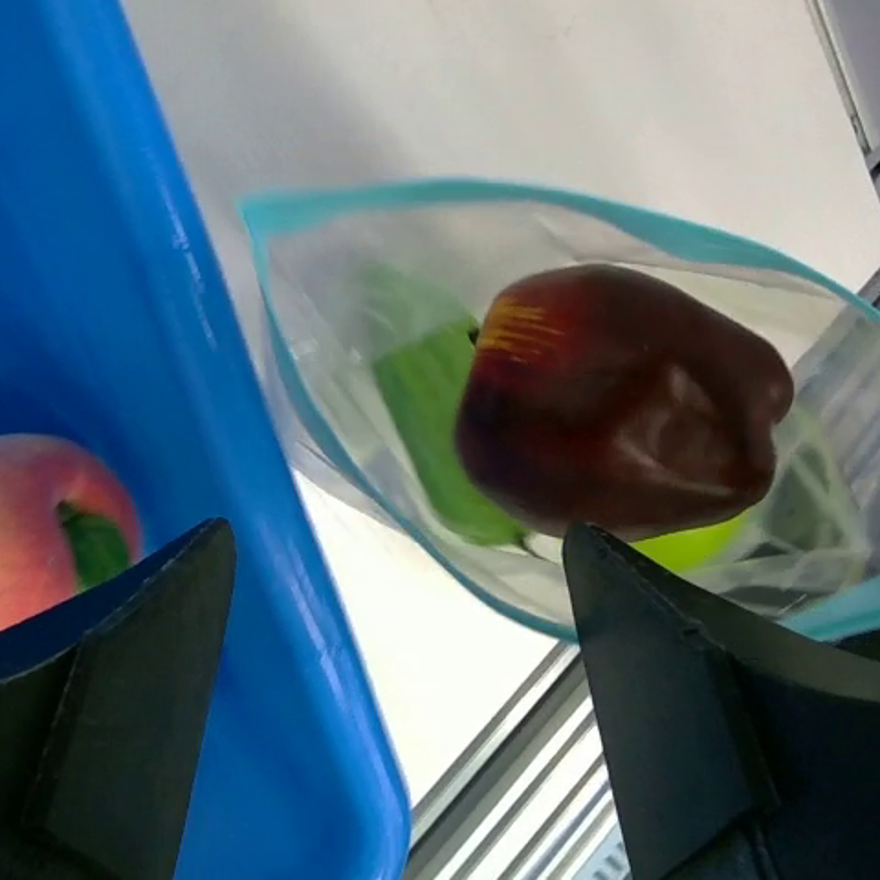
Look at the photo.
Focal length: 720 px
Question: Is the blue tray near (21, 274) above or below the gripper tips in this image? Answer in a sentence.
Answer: In the image, the blue tray near (21, 274) is above the gripper tips.

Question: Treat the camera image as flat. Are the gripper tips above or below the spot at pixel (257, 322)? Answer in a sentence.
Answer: In the camera image, the gripper tips are below the spot at pixel (257, 322).

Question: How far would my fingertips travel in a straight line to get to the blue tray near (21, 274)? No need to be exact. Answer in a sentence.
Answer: Measured from the fingertips, the blue tray is 191 millimetres away.

